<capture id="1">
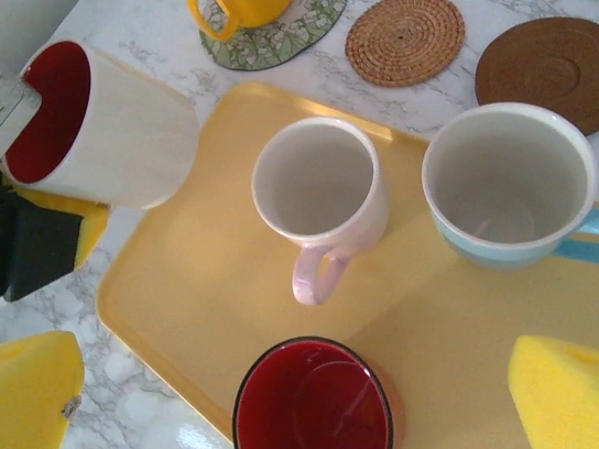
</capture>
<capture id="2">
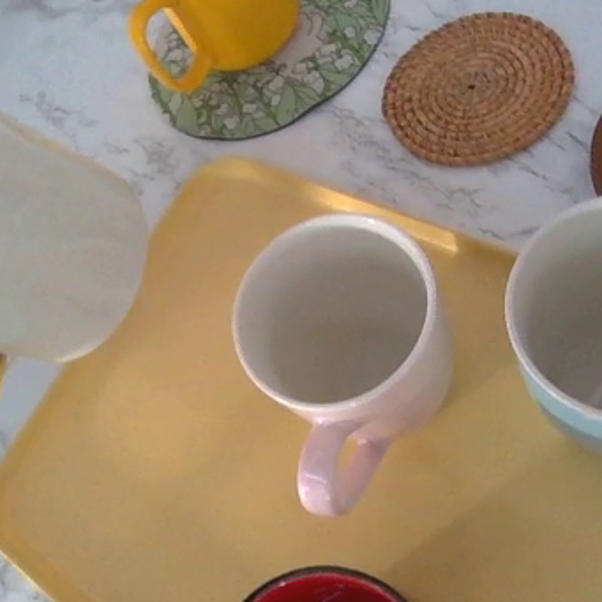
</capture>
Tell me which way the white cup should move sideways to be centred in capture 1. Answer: right
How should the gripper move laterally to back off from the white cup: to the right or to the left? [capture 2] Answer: right
